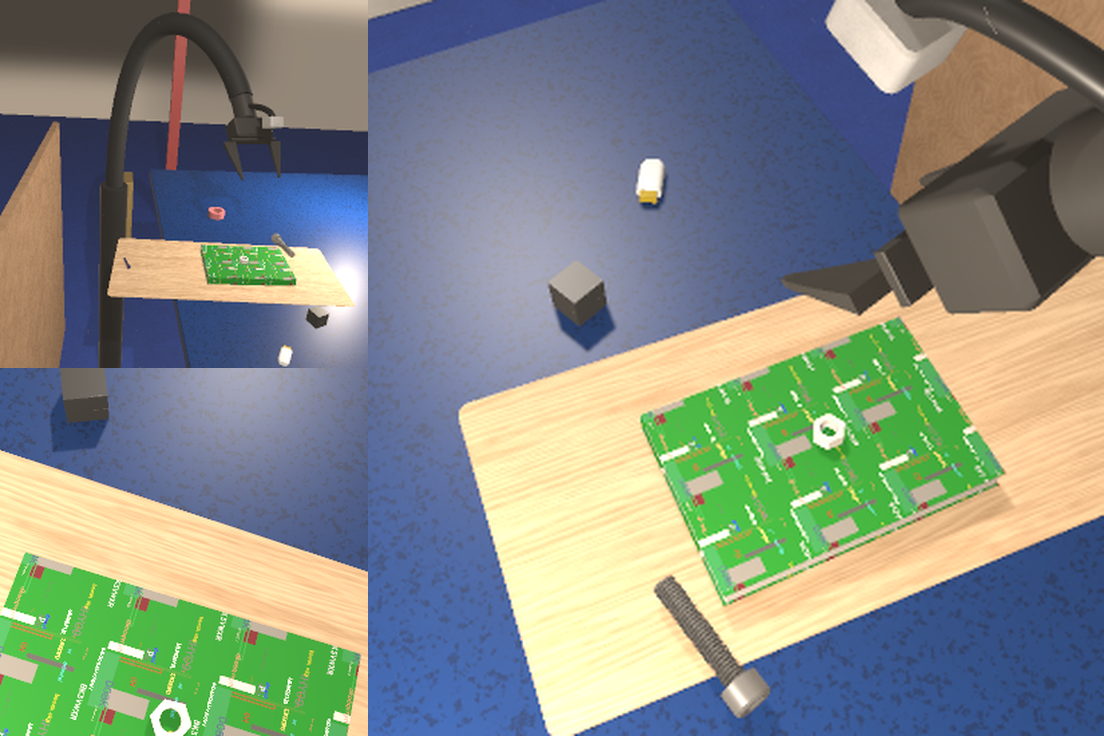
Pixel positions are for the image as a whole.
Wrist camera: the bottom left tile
Let me check the distance from the nut @ 182,725 to the block @ 84,389. I need it in meters. Leave out the unit.

0.212

Depth of the block @ 84,389 from the viewer, in meters? Leave out the unit.

0.355

Do you think the nut @ 182,725 or the spot at 226,464 is closer to the camera?

nut @ 182,725

